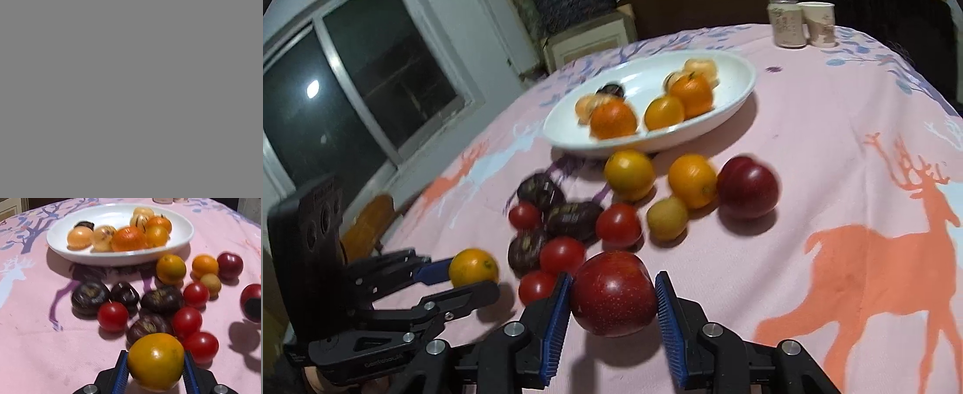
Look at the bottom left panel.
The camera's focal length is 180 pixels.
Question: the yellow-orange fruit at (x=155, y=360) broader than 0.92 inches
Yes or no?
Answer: yes

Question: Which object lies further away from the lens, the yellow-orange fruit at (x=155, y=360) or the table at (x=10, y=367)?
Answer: table

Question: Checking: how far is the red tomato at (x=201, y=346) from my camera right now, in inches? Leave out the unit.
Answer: 5.6

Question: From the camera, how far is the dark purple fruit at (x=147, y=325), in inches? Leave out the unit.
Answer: 6.3

